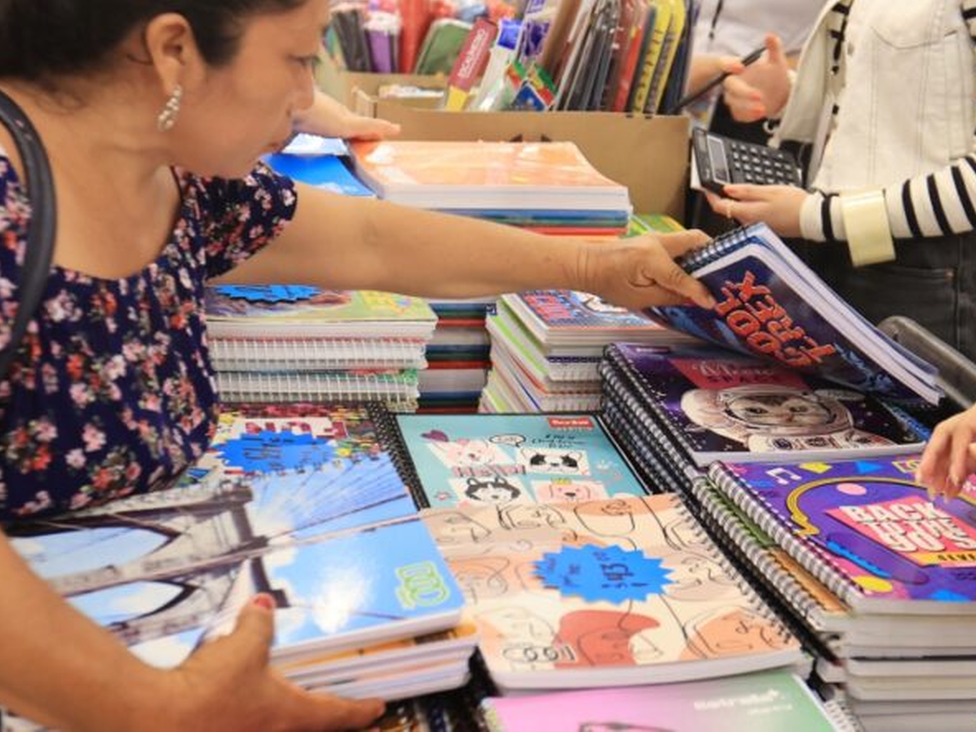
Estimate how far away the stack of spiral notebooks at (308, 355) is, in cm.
162.3
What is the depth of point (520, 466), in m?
1.508
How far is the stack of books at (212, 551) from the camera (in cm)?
107.3
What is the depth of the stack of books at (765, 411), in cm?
155.0
